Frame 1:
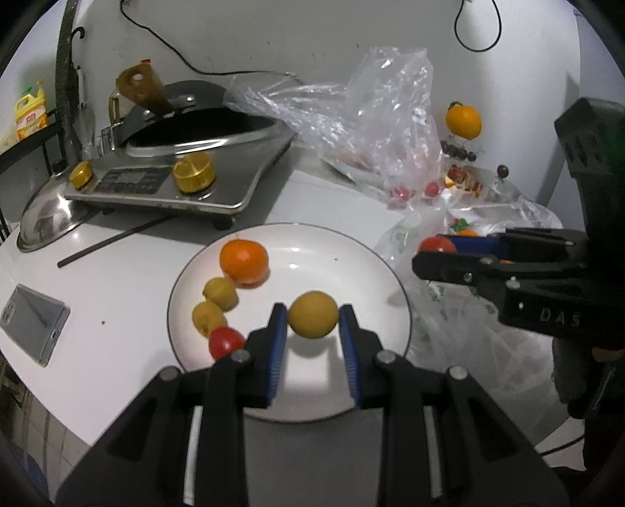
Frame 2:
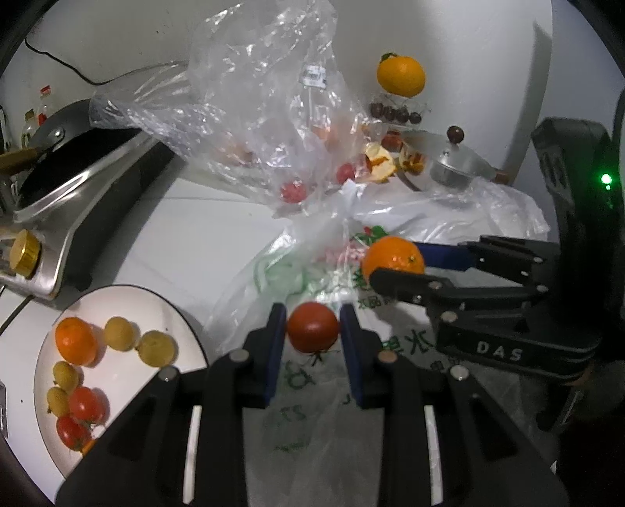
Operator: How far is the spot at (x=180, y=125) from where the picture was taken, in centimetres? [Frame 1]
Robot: About 29 cm.
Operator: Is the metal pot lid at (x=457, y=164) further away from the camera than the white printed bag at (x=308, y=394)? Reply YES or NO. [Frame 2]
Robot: YES
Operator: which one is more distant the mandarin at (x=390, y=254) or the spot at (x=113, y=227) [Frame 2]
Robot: The spot at (x=113, y=227) is farther.
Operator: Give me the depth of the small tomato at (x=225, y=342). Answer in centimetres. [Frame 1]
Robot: That's 13 cm.
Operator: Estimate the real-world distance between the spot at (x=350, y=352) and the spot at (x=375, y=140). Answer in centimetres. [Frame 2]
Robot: My estimate is 38 cm.
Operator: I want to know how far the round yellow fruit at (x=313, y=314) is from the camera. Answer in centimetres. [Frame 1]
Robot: I'd estimate 11 cm.
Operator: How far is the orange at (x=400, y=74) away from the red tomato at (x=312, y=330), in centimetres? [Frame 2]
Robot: ~45 cm
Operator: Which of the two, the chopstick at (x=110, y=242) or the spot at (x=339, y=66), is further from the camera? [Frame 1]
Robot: My answer is the spot at (x=339, y=66).
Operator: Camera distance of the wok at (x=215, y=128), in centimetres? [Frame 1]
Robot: Roughly 29 cm.
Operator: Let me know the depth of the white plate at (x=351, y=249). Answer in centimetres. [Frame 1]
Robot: It's roughly 22 cm from the lens.
